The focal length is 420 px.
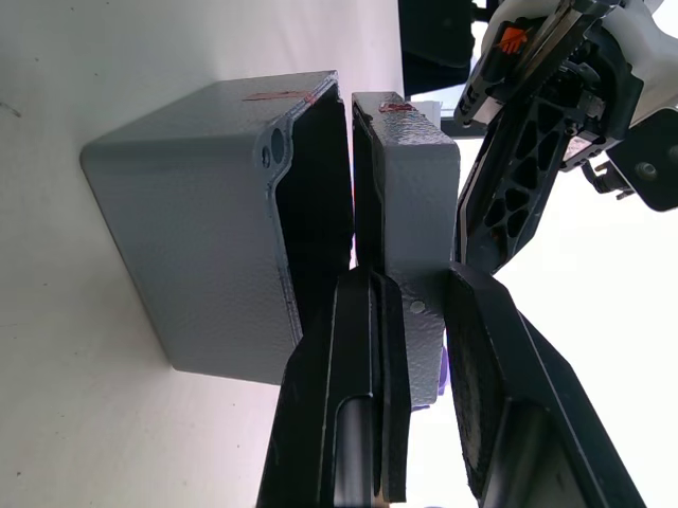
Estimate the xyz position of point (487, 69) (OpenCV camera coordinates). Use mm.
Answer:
(52, -63, 146)

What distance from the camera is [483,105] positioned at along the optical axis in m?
0.155

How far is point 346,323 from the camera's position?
7.4cm

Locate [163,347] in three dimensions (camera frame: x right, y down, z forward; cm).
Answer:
(-4.6, 2.6, 11.0)

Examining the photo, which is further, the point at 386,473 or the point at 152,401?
the point at 152,401

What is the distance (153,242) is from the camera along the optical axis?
9.0 centimetres

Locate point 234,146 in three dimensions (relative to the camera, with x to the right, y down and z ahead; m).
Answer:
(-0.020, -0.019, 0.079)

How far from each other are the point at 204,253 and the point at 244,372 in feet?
0.119

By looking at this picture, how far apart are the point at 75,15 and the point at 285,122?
4.3cm

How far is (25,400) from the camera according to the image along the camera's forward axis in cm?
7.2

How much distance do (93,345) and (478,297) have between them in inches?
3.07

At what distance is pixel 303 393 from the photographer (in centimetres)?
6.2

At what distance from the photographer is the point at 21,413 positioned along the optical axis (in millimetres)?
72

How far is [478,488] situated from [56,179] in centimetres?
9.1

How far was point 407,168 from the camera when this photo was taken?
82mm

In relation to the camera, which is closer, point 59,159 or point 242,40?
point 59,159

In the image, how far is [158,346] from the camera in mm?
108

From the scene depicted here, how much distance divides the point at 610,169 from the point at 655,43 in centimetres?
6.5

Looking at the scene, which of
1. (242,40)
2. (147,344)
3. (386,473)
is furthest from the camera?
(242,40)

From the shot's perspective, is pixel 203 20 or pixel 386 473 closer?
pixel 386 473

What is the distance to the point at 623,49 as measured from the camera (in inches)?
5.55

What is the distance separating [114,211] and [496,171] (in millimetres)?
116

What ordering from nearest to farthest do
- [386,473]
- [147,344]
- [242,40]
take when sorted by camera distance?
[386,473]
[147,344]
[242,40]
